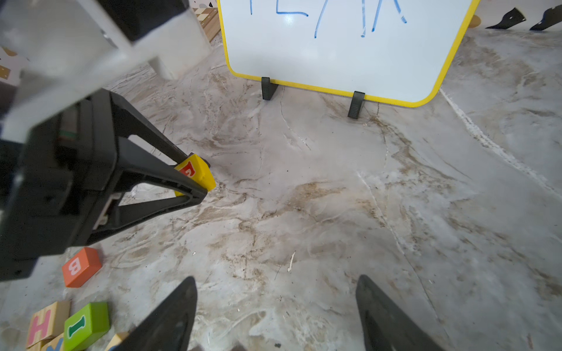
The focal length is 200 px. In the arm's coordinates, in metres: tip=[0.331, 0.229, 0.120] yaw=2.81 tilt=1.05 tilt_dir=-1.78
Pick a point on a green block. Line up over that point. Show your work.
Green block: pixel (86, 324)
Where the gripper would land: (301, 297)
Error right in the picture ≈ -0.207 m
Error up in the picture ≈ -0.022 m
Picture right, in the arm's axes = (cos(yaw), sin(yaw)) = (cos(2.81), sin(2.81)) = (-0.946, 0.326)
Picture up, in the arm's axes = (-sin(yaw), cos(yaw)) = (-0.326, -0.946)
Move = error right * picture right + error up * picture up = -0.207 * (-0.946, 0.326) + (-0.022) * (-0.326, -0.946) = (0.203, -0.047) m
Target = tip + move = (0.331, 0.229) + (0.203, -0.047) = (0.534, 0.182) m
Length of the move = sqrt(0.203^2 + (-0.047)^2) = 0.208 m
Already lined up (within 0.02 m)? 0.208 >= 0.02, so no
